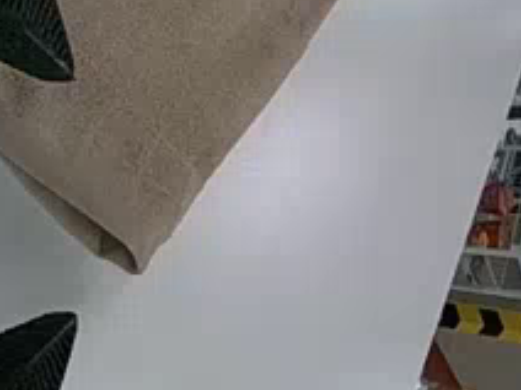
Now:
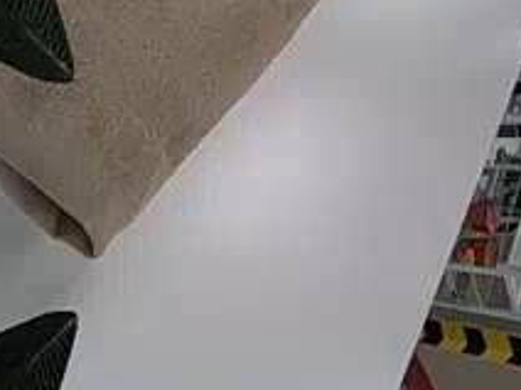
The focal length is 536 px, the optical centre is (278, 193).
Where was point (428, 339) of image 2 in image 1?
[445, 322]
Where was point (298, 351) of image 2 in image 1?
[326, 341]
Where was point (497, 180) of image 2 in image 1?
[508, 161]
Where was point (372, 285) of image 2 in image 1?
[392, 275]
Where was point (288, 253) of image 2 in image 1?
[313, 249]
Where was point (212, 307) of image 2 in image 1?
[246, 304]
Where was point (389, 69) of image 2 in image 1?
[400, 66]
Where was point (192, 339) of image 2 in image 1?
[230, 334]
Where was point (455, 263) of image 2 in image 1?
[469, 247]
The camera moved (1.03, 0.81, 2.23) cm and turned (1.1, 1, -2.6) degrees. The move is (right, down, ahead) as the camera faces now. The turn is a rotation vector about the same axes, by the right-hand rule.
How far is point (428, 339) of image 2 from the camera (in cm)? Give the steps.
Same point in image 1: (445, 322)
Lens distortion: small
With the camera's turn undone = (445, 322) rotated by (-1.1, -1, 2.6) degrees = (429, 339)
Disparity in x = 429 − 428 = 1 px, too small to triangulate
Estimated depth ≈ 245.4 cm
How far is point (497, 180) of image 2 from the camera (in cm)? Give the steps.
Same point in image 1: (508, 161)
Lens distortion: small
With the camera's turn undone = (508, 161) rotated by (-1.1, -1, 2.6) degrees = (498, 182)
Disparity in y = 182 − 180 = 2 px, too small to triangulate
Estimated depth ≈ 238.9 cm
